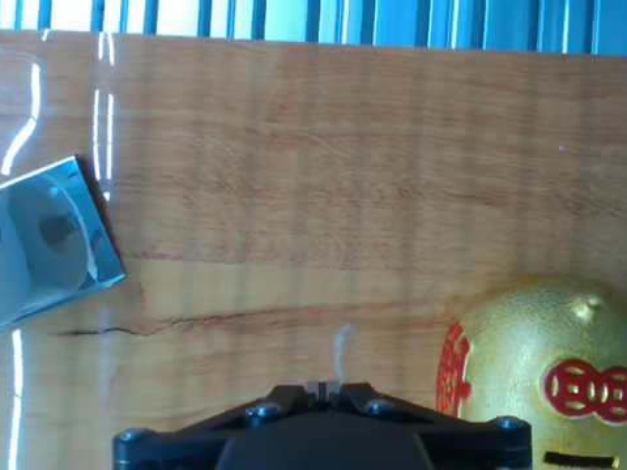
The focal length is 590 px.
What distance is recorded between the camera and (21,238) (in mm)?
437

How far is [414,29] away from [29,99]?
288 mm

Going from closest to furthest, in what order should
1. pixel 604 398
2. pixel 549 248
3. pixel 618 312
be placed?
pixel 604 398, pixel 618 312, pixel 549 248

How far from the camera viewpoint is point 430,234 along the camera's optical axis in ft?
1.39

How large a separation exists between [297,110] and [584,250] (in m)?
0.23

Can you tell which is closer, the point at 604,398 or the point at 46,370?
the point at 604,398

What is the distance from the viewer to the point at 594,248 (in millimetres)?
416

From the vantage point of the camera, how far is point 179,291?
437 millimetres

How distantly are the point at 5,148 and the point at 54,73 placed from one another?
0.215ft

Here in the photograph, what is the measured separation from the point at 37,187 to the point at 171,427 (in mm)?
200

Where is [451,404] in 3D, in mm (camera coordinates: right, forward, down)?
(81, 344, 99)

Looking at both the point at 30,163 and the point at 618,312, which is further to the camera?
the point at 30,163

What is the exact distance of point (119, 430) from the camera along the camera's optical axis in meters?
0.44

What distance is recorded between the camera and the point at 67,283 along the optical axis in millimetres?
437

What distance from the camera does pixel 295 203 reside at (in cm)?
43.1

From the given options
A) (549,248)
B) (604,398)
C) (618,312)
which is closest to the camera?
(604,398)

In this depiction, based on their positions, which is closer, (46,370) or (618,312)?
(618,312)

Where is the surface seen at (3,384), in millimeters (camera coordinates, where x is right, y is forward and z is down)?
(-228, 445, 110)

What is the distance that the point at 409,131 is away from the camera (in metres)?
0.43

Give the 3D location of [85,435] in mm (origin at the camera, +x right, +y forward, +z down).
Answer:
(-166, 440, 146)

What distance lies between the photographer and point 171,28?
0.44m

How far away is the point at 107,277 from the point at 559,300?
307mm

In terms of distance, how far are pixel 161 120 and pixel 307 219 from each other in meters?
0.13
